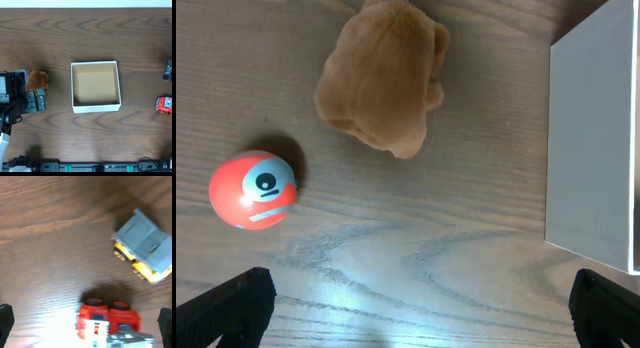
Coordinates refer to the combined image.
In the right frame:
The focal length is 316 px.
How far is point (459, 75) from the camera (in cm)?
28.8
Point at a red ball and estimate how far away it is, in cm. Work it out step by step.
Position in the image: (253, 189)
Edge pixels: (237, 156), (270, 226)
Apparent span = √((270 − 237)² + (226 − 156)²) = 77 px
Physical span ≈ 5.6 cm
Depth = focal length × physical span ÷ apparent span = 316 × 5.6 ÷ 77 = 23.0 cm
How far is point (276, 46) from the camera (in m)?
0.270
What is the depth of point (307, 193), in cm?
27.1
